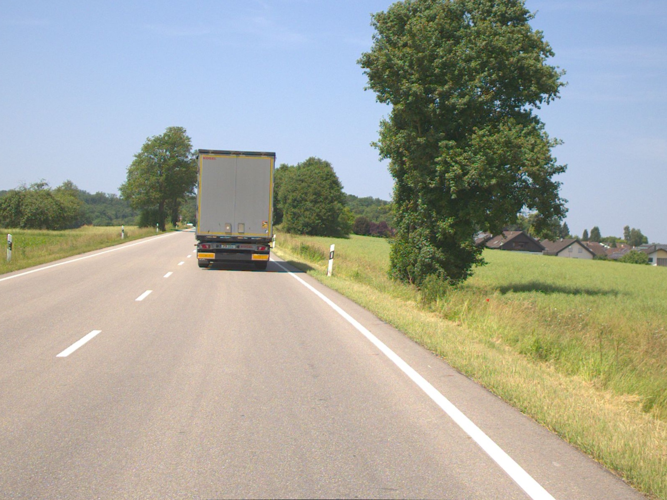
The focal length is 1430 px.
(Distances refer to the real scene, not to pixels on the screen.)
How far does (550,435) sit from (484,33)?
3493 centimetres

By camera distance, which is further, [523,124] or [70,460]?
[523,124]

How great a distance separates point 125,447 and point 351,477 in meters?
1.88

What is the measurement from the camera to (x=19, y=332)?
19.7m

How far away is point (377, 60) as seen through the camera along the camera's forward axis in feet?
138

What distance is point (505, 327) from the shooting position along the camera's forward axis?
24449 mm

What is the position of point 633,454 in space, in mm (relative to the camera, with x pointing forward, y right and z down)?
(9532, 1994, 1354)

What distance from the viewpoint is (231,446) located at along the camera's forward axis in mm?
9993

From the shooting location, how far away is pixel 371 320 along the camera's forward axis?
77.2 ft

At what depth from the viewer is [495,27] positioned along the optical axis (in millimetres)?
42149

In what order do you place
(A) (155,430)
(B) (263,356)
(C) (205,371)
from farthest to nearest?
1. (B) (263,356)
2. (C) (205,371)
3. (A) (155,430)

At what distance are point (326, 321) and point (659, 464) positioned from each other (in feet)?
45.3

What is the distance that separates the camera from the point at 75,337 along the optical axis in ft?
63.3

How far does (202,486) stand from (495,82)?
114ft

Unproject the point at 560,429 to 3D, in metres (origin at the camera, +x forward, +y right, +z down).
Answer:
(10.96, 1.74, 1.37)

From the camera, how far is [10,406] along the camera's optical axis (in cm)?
1188

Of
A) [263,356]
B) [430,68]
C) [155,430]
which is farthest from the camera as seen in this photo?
[430,68]

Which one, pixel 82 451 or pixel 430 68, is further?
pixel 430 68

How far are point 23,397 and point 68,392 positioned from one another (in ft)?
1.69

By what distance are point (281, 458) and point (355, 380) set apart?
16.2ft

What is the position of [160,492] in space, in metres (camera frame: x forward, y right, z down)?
(8.25, -1.00, 1.39)

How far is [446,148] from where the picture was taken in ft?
138

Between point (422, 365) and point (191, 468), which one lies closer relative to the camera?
point (191, 468)
